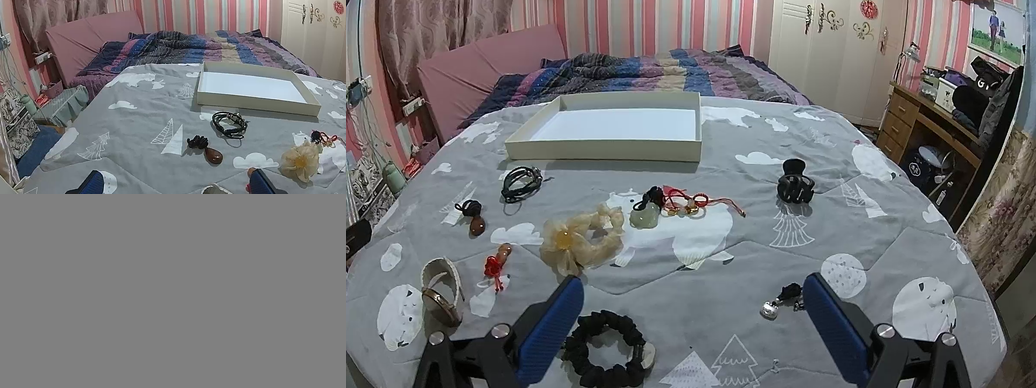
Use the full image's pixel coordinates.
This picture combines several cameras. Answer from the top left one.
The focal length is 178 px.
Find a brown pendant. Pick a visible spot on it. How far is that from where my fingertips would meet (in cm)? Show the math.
Where the fingertips would meet: pixel (175, 168), depth ≈ 13.1 cm
Brown pendant: pixel (212, 156), depth ≈ 28.2 cm
Forward = object depth − fingertip depth = 28.2 − 13.1 = 15.1 cm
Right of the fingertips ≈ 6.0 cm
Down from the fingertips ≈ 2.1 cm
Straight-line distance = √(forward² + right² + down²) = √(15.1² + 6.0² + 2.1²) = 16.4 cm
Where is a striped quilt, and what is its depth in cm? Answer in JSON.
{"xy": [204, 49], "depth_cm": 166.6}
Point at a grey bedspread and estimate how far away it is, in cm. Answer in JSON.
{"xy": [133, 158], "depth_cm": 29.6}
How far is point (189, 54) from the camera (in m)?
1.522
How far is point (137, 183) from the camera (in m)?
0.255
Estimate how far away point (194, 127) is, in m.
0.353
